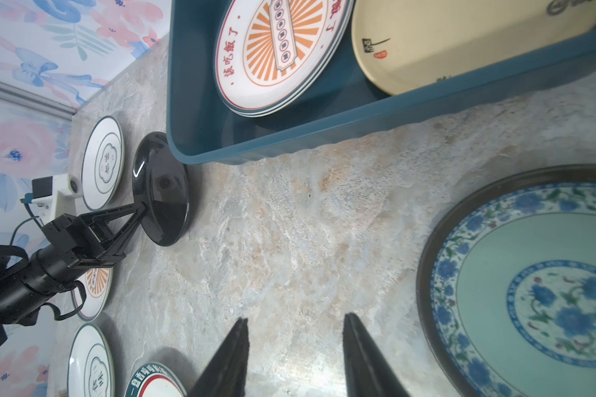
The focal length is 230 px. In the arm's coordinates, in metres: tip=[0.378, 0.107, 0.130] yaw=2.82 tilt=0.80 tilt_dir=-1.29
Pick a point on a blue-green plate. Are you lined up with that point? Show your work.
Blue-green plate: at (524, 273)
Spot straight below the gripper: (363, 287)
Gap right in the picture ≈ 0.103 m
Gap up in the picture ≈ 0.019 m
Picture right, in the arm's axes = (cos(yaw), sin(yaw)) = (cos(2.82), sin(2.82)) = (-0.949, 0.316)
Picture up, in the arm's axes = (-sin(yaw), cos(yaw)) = (-0.316, -0.949)
Move = gap right * picture right + gap up * picture up = 0.103 * (-0.949, 0.316) + 0.019 * (-0.316, -0.949) = (-0.104, 0.015) m
Target = tip + move = (0.378, 0.107) + (-0.104, 0.015) = (0.274, 0.122) m
Length of the move = sqrt((-0.104)^2 + 0.015^2) = 0.105 m
Lined up (within 0.02 m)? 0.105 >= 0.02, so no
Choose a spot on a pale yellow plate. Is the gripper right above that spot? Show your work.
Pale yellow plate: at (419, 41)
Spot straight below the gripper: (363, 287)
Gap right in the picture ≈ 0.057 m
Gap up in the picture ≈ 0.186 m
Picture right, in the arm's axes = (cos(yaw), sin(yaw)) = (cos(2.82), sin(2.82)) = (-0.949, 0.316)
Picture up, in the arm's axes = (-sin(yaw), cos(yaw)) = (-0.316, -0.949)
Move = gap right * picture right + gap up * picture up = 0.057 * (-0.949, 0.316) + 0.186 * (-0.316, -0.949) = (-0.113, -0.159) m
Target = tip + move = (0.378, 0.107) + (-0.113, -0.159) = (0.265, -0.052) m
Length of the move = sqrt((-0.113)^2 + (-0.159)^2) = 0.195 m
Lined up (within 0.02 m)? 0.195 >= 0.02, so no
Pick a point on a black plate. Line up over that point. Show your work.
Black plate: at (159, 180)
Spot straight below the gripper: (363, 287)
Gap right in the picture ≈ -0.280 m
Gap up in the picture ≈ 0.117 m
Picture right, in the arm's axes = (cos(yaw), sin(yaw)) = (cos(2.82), sin(2.82)) = (-0.949, 0.316)
Picture up, in the arm's axes = (-sin(yaw), cos(yaw)) = (-0.316, -0.949)
Move = gap right * picture right + gap up * picture up = -0.280 * (-0.949, 0.316) + 0.117 * (-0.316, -0.949) = (0.229, -0.200) m
Target = tip + move = (0.378, 0.107) + (0.229, -0.200) = (0.607, -0.093) m
Length of the move = sqrt(0.229^2 + (-0.200)^2) = 0.304 m
Lined up to begin with (within 0.02 m)? 0.304 >= 0.02, so no
